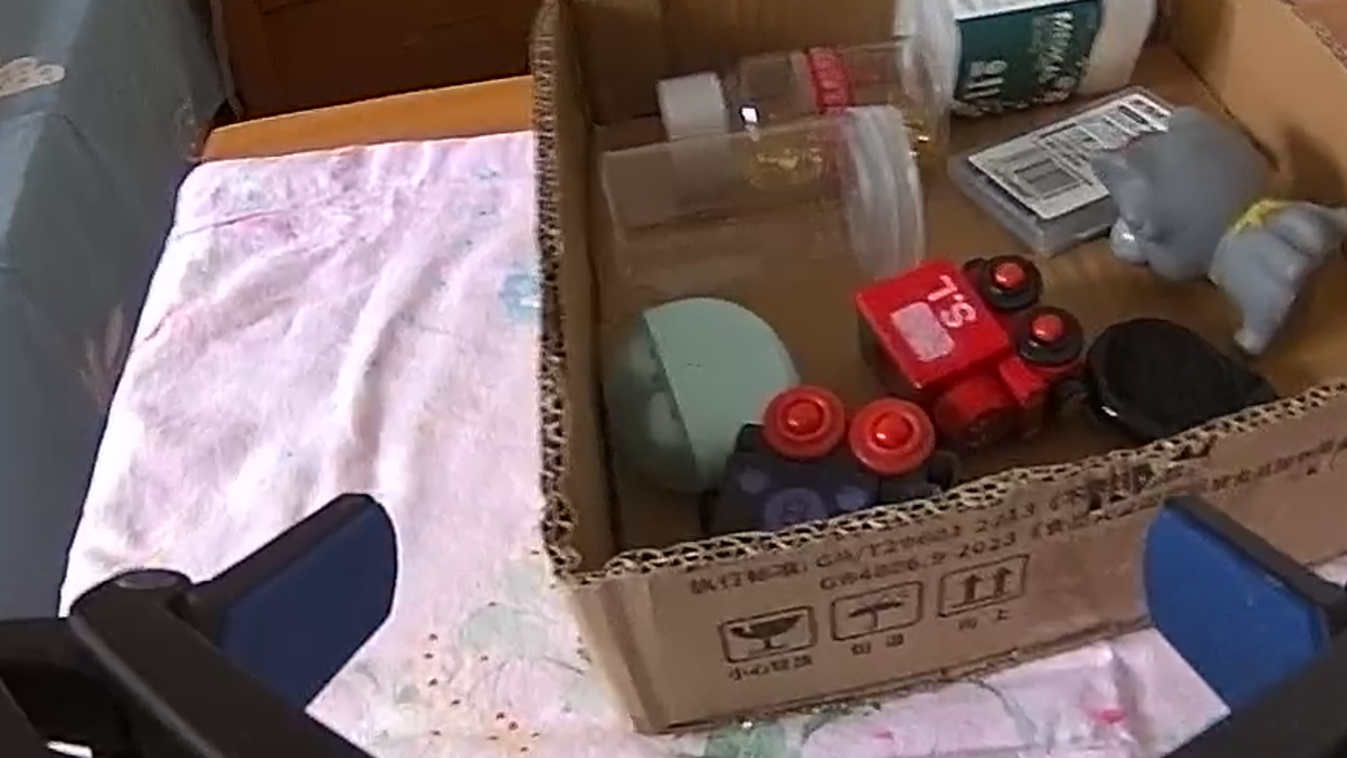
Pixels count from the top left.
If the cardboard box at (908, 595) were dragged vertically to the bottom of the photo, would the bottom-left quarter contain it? No
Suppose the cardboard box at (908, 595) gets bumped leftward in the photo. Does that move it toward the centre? Yes
